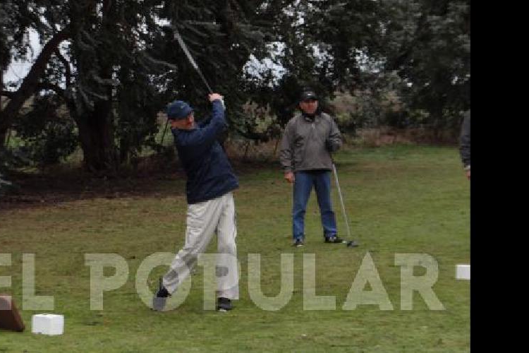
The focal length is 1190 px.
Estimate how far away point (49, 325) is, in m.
9.40
